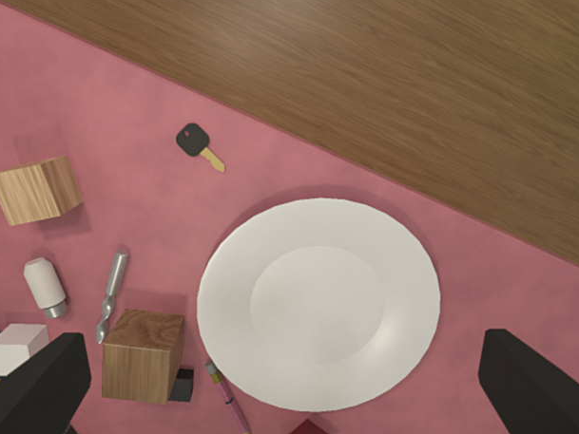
- measured distance the cube at pixel (36, 190) to the plug at pixel (46, 288): 9 cm.
- the cube at pixel (36, 190) distance from viewpoint: 29 cm.
- measured distance the pencil at pixel (227, 399) to the plate at pixel (318, 305): 13 cm.
- nearer to lens (the point at (469, 72) / the plug at pixel (46, 288)): The plug at pixel (46, 288).
- Euclidean the point at (420, 402)–the key at pixel (197, 144): 33 cm.
- straight-line distance the point at (57, 180) to the point at (469, 72): 89 cm.
- the point at (57, 180) camera range: 30 cm.
